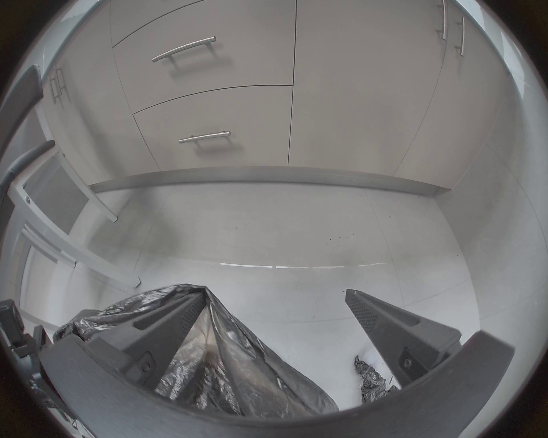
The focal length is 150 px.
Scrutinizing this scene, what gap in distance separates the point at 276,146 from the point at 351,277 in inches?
15.96

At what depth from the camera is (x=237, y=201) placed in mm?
500

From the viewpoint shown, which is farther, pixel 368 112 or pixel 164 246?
pixel 164 246

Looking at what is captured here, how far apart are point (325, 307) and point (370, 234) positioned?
27.1 cm

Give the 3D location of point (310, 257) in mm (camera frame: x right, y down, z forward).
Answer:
(98, 103, 382)

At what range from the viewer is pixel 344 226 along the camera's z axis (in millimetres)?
438

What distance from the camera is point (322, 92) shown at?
256 millimetres

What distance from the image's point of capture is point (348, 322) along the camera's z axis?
0.281 m

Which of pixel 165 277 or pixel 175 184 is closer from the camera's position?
pixel 165 277

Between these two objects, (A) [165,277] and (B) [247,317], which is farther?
(A) [165,277]

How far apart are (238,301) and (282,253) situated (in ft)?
0.540

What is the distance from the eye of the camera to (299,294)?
12.87 inches

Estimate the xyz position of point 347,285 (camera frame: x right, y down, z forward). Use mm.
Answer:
(189, 170, 334)

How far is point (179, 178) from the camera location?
54.6 cm

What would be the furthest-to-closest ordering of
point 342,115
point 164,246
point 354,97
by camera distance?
point 164,246
point 342,115
point 354,97

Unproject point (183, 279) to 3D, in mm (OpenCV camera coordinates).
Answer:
(-241, 162, 343)

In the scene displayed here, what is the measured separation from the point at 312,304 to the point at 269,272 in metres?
0.133

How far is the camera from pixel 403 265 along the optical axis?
352mm

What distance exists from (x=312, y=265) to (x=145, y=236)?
55.6cm

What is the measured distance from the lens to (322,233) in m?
0.425

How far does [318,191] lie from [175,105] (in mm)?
522

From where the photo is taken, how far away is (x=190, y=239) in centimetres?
41.2

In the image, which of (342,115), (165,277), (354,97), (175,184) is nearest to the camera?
(354,97)
